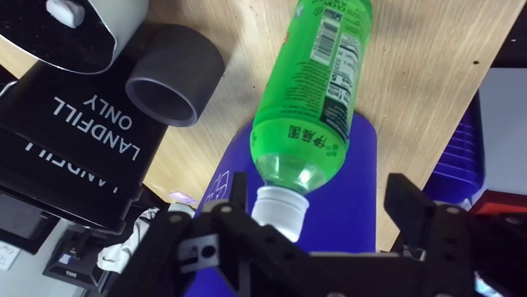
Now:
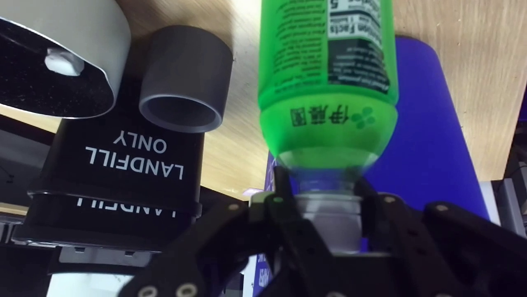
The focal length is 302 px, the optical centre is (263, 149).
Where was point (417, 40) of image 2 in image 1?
[367, 120]
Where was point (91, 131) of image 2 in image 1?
[65, 85]
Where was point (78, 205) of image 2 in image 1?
[26, 149]
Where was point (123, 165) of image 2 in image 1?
[85, 127]
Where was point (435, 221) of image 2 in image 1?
on the gripper
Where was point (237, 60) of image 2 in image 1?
[226, 76]
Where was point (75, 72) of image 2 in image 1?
[73, 24]
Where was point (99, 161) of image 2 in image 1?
[63, 114]
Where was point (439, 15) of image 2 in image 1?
[388, 109]
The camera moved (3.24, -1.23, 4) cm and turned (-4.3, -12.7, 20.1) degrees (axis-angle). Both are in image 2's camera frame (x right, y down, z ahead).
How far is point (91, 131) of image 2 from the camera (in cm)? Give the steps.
Same point in image 1: (65, 85)
Lens distortion: small
Corrected for the turn = (65, 85) rotated by (4.3, 12.7, -20.1) degrees = (135, 124)
Parallax in x = 135 - 91 = 44 px
Pixels from centre = 135 - 263 = -128 px
Depth = (focal length · move right - pixels from centre · move ahead) / parallax = (302 · 3.24 - (-128) · 4) / 44 = (978.48 - (-512)) / 44 = 1490.48 / 44 = 33.9 cm
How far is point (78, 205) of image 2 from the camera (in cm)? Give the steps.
Same point in image 1: (26, 149)
Lens distortion: small
Corrected for the turn = (26, 149) rotated by (4.3, 12.7, -20.1) degrees = (128, 188)
Parallax in x = 128 - 78 = 50 px
Pixels from centre = 128 - 263 = -135 px
Depth = (focal length · move right - pixels from centre · move ahead) / parallax = (302 · 3.24 - (-135) · 4) / 50 = (978.48 - (-540)) / 50 = 1518.48 / 50 = 30.4 cm
